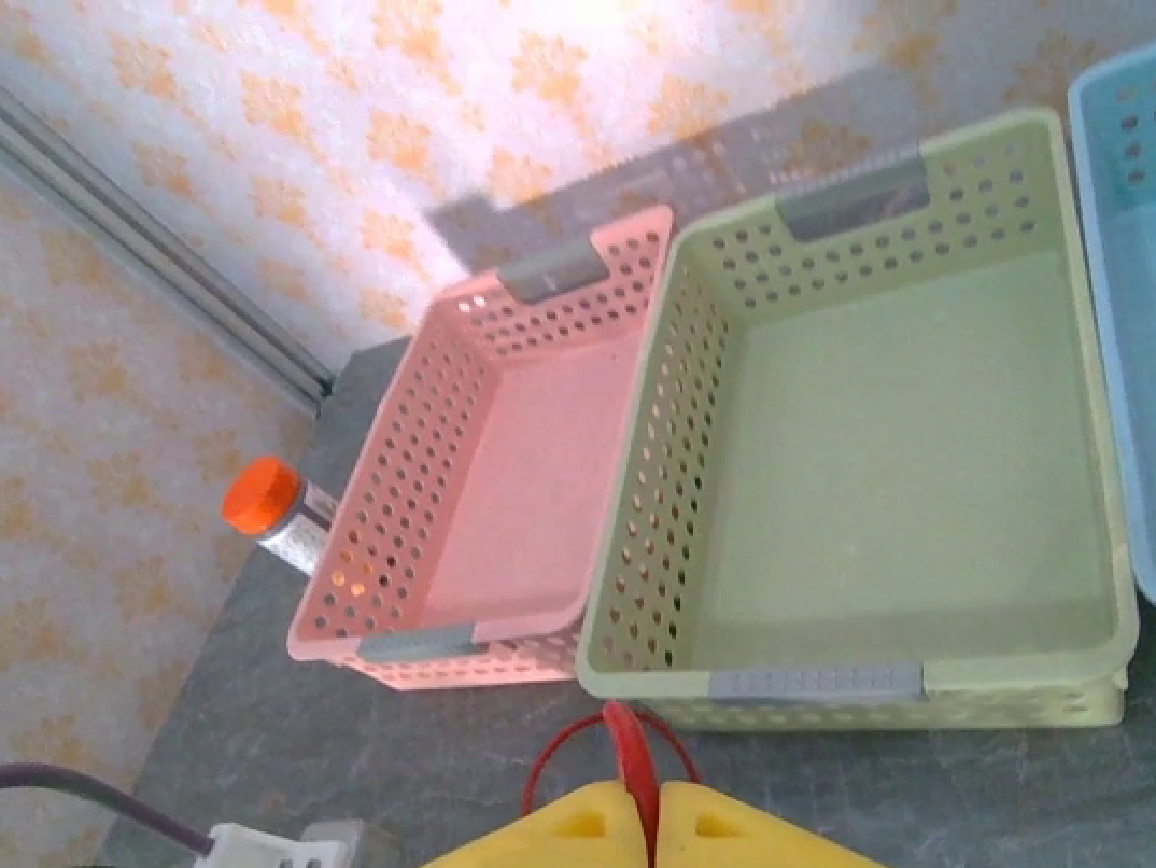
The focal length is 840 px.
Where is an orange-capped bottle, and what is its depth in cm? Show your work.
Position in the image: (278, 507)
Endpoints: (262, 543), (304, 478)
Span in the image = √((304 − 262)² + (543 − 478)²) = 77 px
True span ≈ 5.0 cm
Distance from the camera = focal length × true span / span in the image = 840 × 5.0 / 77 = 54.5 cm
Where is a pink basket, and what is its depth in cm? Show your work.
Position in the image: (450, 580)
Endpoints: (423, 687), (518, 263)
Span in the image = √((518 − 423)² + (687 − 263)²) = 435 px
True span ≈ 29.3 cm
Distance from the camera = focal length × true span / span in the image = 840 × 29.3 / 435 = 56.6 cm
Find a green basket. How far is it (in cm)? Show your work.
Position in the image: (868, 515)
Endpoints: (632, 426), (1107, 418)
Span in the image = √((1107 − 632)² + (426 − 418)²) = 475 px
True span ≈ 21.4 cm
Distance from the camera = focal length × true span / span in the image = 840 × 21.4 / 475 = 37.8 cm
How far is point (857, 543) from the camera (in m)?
0.414
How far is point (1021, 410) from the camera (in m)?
0.409
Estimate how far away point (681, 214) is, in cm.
61.8
